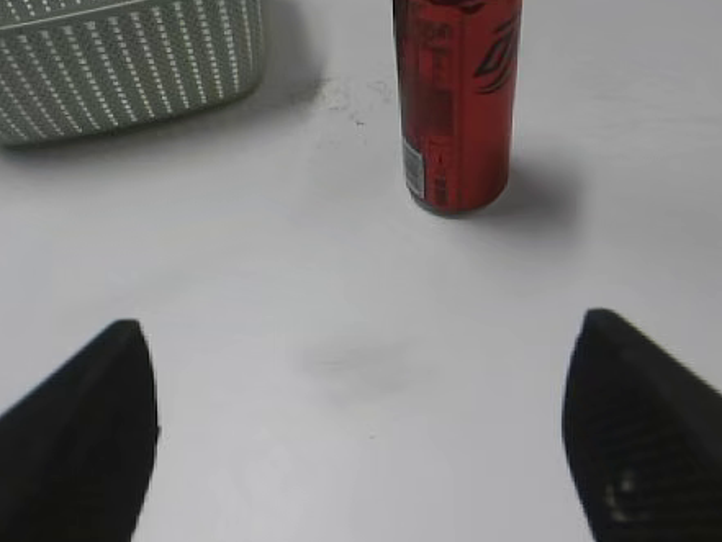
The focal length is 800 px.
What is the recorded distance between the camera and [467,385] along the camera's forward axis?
34.5cm

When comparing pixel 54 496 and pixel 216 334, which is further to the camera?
pixel 216 334

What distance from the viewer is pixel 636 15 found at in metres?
0.482

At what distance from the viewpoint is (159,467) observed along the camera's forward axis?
33.8 centimetres

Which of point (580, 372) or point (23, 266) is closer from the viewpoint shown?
point (580, 372)

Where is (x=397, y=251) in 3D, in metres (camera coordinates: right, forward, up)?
(0.018, 0.392, 0.010)

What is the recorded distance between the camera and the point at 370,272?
1.265 feet

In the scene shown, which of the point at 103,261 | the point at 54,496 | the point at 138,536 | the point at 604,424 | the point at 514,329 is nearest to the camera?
the point at 54,496

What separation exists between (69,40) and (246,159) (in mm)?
109

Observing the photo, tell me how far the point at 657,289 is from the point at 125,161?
0.288 meters

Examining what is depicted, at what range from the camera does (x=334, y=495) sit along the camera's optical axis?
0.323 meters

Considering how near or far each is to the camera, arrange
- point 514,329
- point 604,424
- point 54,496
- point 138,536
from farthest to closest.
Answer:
point 514,329 → point 138,536 → point 604,424 → point 54,496

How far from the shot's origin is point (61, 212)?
0.431 metres

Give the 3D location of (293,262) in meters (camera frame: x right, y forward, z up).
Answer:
(-0.033, 0.395, 0.004)

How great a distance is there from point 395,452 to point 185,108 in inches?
9.28

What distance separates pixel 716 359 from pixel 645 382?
0.884 ft

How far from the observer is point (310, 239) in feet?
1.319

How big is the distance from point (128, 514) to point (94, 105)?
14.07 inches

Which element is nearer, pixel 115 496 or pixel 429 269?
pixel 115 496

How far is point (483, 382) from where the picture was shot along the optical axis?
0.345 meters

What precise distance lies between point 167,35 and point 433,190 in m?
0.153

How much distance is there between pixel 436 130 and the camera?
1.151ft

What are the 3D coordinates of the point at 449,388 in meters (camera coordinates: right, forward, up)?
(0.037, 0.345, -0.050)
